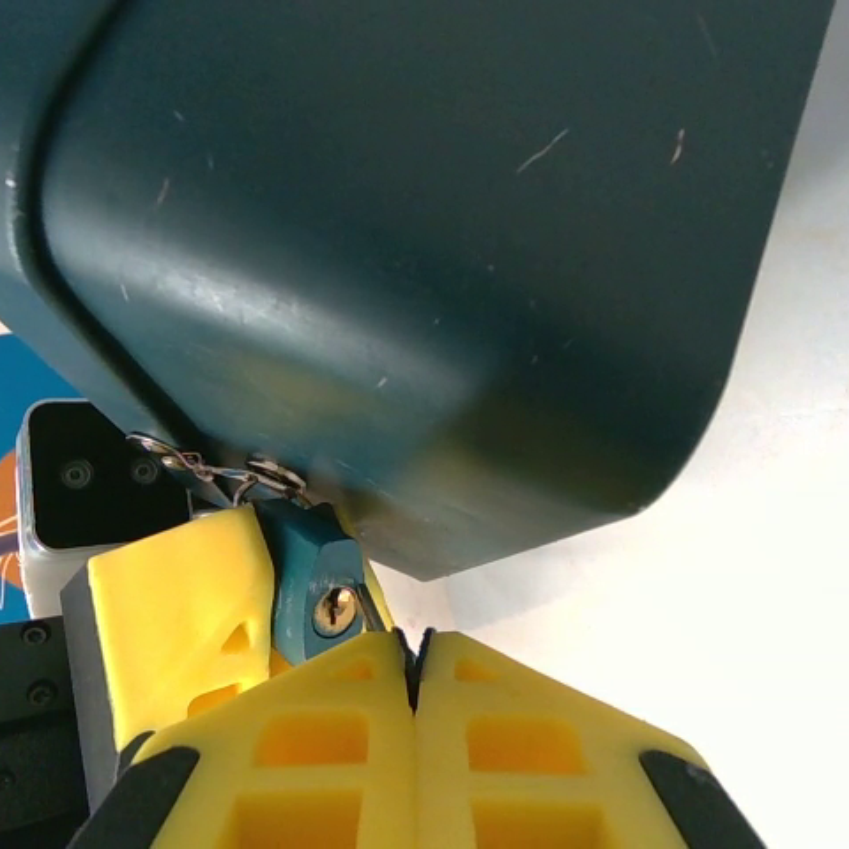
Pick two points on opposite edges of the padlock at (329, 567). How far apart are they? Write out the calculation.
True size ≈ 1.5 cm
Opposite edges: (276, 584), (363, 558)
Size in the image = √((363 − 276)² + (584 − 558)²) = 91 px
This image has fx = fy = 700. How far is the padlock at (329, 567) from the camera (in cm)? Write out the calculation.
Distance from the camera = focal length × true size ÷ size in the image = 700 × 1.5 ÷ 91 = 11.5 cm
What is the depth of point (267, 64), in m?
0.060
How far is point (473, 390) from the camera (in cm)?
6.3
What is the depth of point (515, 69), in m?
0.062
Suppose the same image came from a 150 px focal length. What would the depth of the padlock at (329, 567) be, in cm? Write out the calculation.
Distance from the camera = focal length × true size ÷ size in the image = 150 × 1.5 ÷ 91 = 2.5 cm
